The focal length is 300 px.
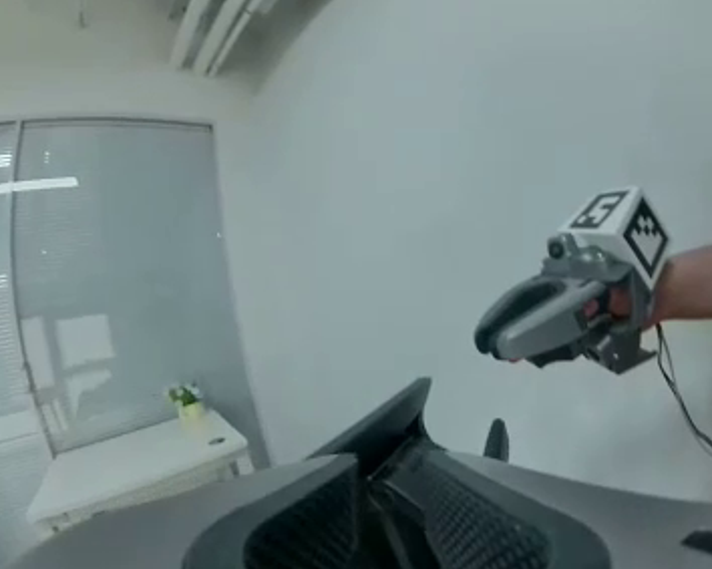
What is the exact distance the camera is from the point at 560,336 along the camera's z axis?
0.681 feet

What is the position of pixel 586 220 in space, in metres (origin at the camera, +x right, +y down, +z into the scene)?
(0.217, -0.067, 0.241)

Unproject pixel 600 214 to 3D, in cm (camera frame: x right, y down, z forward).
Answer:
(22.4, -7.2, 22.8)

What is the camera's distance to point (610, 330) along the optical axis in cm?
20.6

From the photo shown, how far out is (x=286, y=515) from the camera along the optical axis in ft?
0.19

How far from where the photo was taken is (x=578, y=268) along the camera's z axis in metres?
0.23

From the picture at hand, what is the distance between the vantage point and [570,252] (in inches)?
9.66

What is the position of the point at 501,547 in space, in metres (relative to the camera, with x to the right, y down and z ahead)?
(0.034, 0.063, 0.052)

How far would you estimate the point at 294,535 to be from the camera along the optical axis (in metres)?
0.06

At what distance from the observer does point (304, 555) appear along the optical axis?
61 mm

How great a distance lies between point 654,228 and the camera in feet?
0.64

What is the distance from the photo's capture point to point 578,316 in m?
0.20
